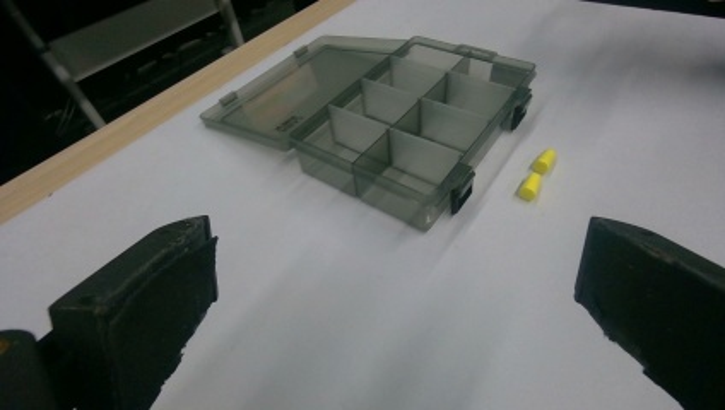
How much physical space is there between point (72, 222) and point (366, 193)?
0.830ft

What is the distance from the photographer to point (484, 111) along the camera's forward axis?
346 mm

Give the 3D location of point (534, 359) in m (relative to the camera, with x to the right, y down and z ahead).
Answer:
(0.100, 0.090, 0.216)

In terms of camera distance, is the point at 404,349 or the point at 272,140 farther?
the point at 272,140

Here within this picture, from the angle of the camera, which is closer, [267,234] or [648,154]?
[267,234]

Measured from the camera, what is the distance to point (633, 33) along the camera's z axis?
1.438 feet

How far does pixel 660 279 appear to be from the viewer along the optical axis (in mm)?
69

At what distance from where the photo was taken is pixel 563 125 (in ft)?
1.127

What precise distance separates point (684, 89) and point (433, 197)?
0.314 m

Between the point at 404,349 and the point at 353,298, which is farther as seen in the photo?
the point at 353,298

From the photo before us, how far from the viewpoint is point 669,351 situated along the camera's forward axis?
68 millimetres

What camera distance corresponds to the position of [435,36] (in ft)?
1.552

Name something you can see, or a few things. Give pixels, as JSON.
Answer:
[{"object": "grey see-through compartment box", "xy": [402, 135]}]

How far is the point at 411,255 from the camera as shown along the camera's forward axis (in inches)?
10.51

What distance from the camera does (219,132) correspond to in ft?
1.239

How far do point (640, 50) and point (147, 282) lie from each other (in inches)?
20.87

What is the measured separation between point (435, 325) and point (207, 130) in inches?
11.61

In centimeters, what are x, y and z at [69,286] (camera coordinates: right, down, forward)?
(-21.8, 6.0, 27.3)
